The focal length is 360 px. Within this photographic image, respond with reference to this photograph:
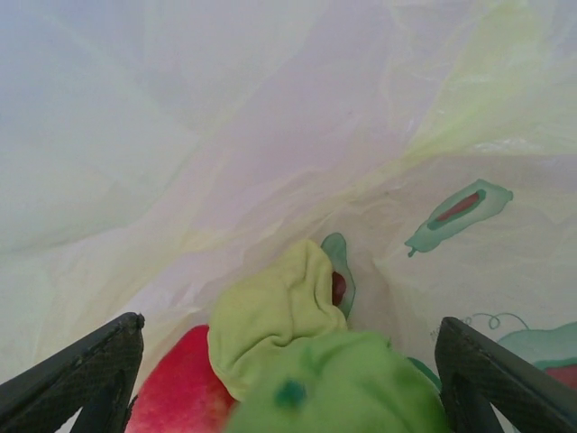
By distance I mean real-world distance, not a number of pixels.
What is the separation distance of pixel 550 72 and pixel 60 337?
377mm

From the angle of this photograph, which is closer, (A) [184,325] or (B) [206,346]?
(B) [206,346]

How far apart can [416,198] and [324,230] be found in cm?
5.7

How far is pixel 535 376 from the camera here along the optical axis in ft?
0.23

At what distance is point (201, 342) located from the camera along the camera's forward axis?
184 millimetres

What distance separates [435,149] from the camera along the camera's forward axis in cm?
20.9

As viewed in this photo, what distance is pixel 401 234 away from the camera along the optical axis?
7.82 inches

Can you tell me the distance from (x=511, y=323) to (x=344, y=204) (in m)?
0.11

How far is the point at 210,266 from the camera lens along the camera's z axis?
225 millimetres

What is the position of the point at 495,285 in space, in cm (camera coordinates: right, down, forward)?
(10.2, 3.5, 17.1)

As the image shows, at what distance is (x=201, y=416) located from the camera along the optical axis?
16.3 cm

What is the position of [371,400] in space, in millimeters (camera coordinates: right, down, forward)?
(24, 53, 101)

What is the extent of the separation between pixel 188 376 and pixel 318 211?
121 mm

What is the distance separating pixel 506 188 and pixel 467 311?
0.224 ft

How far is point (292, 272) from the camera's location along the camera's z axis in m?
0.19

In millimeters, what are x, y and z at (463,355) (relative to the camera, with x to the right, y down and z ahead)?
(44, 35, 87)

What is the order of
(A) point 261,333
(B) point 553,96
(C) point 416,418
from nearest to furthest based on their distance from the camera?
1. (C) point 416,418
2. (A) point 261,333
3. (B) point 553,96

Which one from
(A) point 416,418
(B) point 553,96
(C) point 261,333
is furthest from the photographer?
(B) point 553,96

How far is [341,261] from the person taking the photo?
207 millimetres

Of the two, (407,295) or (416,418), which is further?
(407,295)

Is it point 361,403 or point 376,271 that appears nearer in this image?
point 361,403

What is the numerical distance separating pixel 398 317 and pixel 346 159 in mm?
105

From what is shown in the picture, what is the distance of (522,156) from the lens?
0.614 feet
